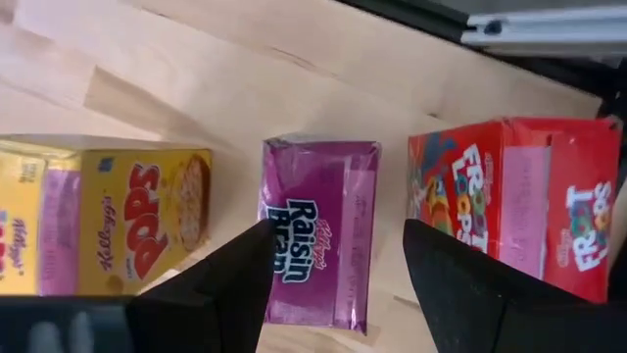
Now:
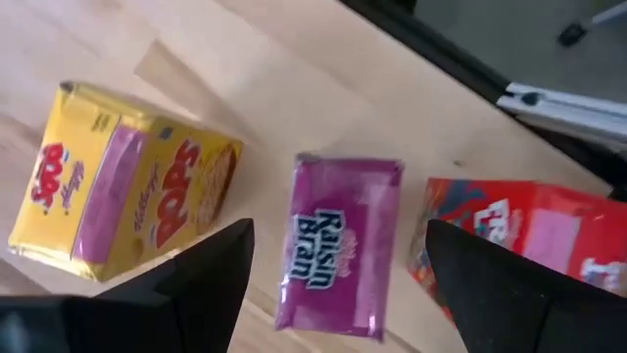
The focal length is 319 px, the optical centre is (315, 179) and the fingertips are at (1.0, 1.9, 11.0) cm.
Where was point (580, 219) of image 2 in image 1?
[550, 147]
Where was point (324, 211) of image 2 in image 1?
[295, 201]
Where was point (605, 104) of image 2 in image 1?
[573, 12]
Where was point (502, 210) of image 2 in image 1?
[474, 156]
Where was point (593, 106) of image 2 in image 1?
[559, 17]
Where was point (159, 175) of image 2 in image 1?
[115, 207]
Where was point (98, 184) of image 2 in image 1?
[43, 236]
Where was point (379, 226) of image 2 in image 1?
[355, 214]
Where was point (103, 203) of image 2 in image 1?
[54, 254]
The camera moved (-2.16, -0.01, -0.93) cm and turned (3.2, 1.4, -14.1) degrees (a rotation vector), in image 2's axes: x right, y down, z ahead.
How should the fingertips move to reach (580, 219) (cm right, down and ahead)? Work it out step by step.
Match in image 1: (550, 147)
Lens distortion: small
With the camera's turn undone = (550, 147) rotated by (-3.2, -1.4, 14.1) degrees = (537, 221)
Disparity in x = 537 − 580 = -43 px
Pixels from centre = 537 − 315 = 222 px
Depth = (focal length × move right − pixels from centre × move ahead) ÷ disparity = (319 × (-2.16) − 222 × (-0.93)) ÷ (-43) = (-689.04 − (-206.46)) ÷ (-43) = -482.58 ÷ (-43) = 11.2 cm
Right of the camera ≈ 9.5 cm
Down from the camera ≈ 1.4 cm
From the fingertips = (right, down, depth) − fingertips = (9.5, 1.4, 11.2) − (1.0, 1.9, 11.0) = (8.5, -0.5, 0.2) cm
Between the fingers? no
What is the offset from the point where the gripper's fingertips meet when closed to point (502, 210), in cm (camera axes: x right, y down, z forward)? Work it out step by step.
Match in image 1: (474, 156)
Lens distortion: small
With the camera's turn undone = (474, 156) rotated by (-3.2, -1.4, 14.1) degrees = (463, 212)
Disparity in x = 463 − 502 = -39 px
Pixels from centre = 463 − 315 = 148 px
Depth = (focal length × move right − pixels from centre × move ahead) ÷ disparity = (319 × (-2.16) − 148 × (-0.93)) ÷ (-39) = (-689.04 − (-137.64)) ÷ (-39) = -551.4 ÷ (-39) = 14.1 cm
Right of the camera = (x − centre x) × depth ÷ focal length = (502 − 315) × 14.1 ÷ 319 = 8.3 cm
Down from the camera = (y − centre y) × depth ÷ focal length = (210 − 179) × 14.1 ÷ 319 = 1.4 cm
From the fingertips = (right, down, depth) − fingertips = (8.3, 1.4, 14.1) − (1.0, 1.9, 11.0) = (7.3, -0.5, 3.1) cm
Between the fingers? no
